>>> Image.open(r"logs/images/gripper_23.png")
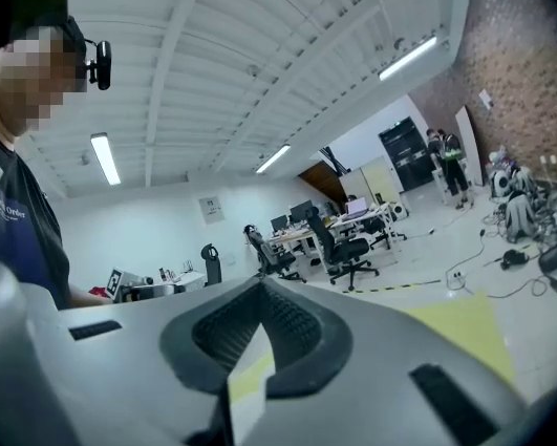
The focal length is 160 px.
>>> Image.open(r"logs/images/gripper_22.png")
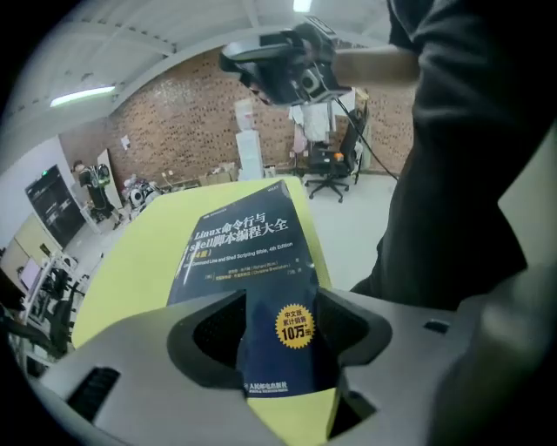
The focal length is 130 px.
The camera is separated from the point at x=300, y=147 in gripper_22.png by 1.8m.
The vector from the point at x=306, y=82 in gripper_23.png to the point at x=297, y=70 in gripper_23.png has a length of 0.6m.
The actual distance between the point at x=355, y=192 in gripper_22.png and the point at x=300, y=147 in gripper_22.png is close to 1.1m.
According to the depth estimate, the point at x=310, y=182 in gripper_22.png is 2.1m from the camera.
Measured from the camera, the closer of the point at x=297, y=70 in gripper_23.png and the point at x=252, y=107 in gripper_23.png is the point at x=297, y=70 in gripper_23.png.
